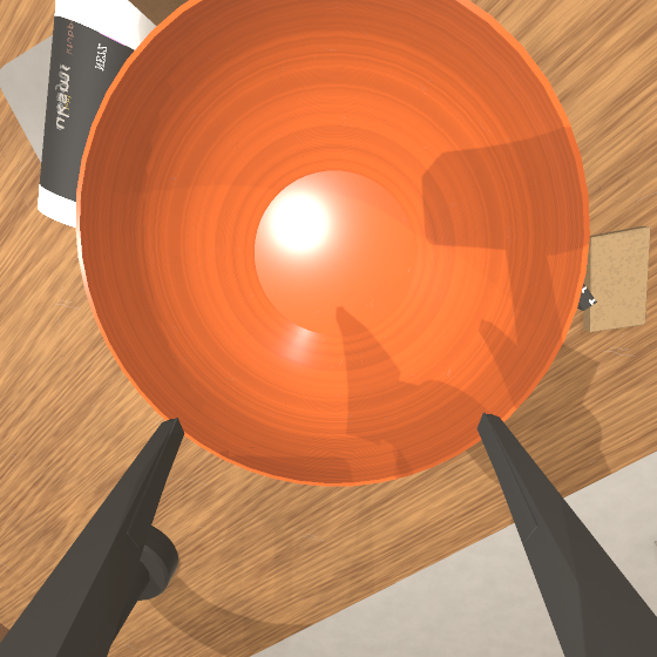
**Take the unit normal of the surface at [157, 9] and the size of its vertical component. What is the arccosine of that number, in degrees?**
90°

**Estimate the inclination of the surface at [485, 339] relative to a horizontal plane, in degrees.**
65°

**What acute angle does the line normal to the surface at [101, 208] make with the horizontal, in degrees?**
3°

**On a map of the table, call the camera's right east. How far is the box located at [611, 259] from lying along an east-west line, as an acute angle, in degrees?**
78°

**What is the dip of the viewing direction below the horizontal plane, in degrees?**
71°

